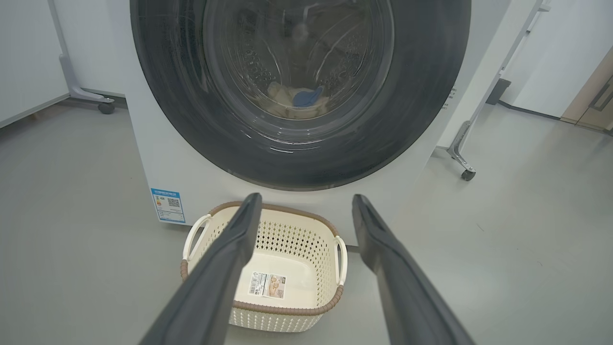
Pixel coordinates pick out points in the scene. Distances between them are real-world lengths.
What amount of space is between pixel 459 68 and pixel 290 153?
1.010 feet

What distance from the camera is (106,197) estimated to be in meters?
0.68

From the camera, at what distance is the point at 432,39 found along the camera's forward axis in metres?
0.34

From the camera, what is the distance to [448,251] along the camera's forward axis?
0.76m

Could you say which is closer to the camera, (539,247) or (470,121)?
(539,247)

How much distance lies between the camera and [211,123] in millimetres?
417

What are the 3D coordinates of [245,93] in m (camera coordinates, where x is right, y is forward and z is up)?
(-0.117, 0.452, 0.173)

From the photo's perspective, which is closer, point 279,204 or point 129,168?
point 279,204

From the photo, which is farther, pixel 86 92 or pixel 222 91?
pixel 86 92

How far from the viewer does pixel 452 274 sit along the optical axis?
680mm

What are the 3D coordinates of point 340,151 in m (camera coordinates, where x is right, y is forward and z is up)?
(0.067, 0.446, 0.059)

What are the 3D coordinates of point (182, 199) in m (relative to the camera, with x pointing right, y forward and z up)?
(-0.301, 0.560, -0.042)

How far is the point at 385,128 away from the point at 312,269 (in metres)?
0.39

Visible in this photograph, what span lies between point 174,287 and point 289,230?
0.29 metres

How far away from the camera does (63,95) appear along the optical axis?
1061mm

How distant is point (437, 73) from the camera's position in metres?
0.36

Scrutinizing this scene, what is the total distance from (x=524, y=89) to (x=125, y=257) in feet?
12.32

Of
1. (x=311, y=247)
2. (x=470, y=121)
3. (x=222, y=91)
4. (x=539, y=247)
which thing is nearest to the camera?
(x=222, y=91)

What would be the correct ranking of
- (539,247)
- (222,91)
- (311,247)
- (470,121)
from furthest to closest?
(470,121)
(539,247)
(311,247)
(222,91)

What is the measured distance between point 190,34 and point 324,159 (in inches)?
12.08

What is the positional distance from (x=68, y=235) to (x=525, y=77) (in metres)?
3.84

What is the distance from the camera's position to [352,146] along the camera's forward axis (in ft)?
1.44

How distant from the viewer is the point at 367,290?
596 millimetres
